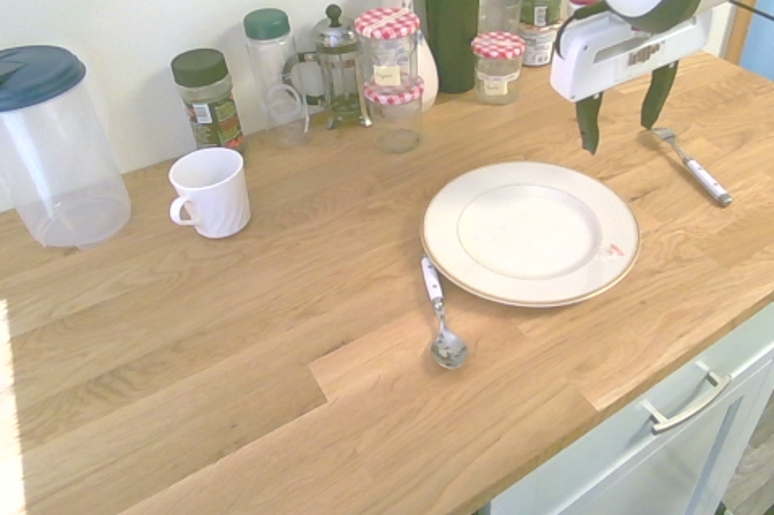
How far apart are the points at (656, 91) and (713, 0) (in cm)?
25.6
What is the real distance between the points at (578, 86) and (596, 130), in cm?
8.6
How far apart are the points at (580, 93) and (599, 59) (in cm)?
3.9
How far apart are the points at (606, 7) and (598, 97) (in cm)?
10.3
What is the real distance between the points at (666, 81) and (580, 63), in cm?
15.2
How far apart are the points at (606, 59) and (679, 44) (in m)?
0.102
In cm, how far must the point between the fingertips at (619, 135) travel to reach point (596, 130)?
5.9
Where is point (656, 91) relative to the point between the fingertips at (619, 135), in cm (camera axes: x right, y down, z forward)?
3.6, -4.9, -2.8
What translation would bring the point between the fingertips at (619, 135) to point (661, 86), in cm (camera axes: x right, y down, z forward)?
3.9, -5.3, -3.5
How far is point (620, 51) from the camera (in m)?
0.653
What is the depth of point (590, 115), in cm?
70.0
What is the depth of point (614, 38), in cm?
63.3
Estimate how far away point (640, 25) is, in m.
0.500
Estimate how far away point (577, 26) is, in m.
0.620
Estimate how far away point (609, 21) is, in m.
0.630
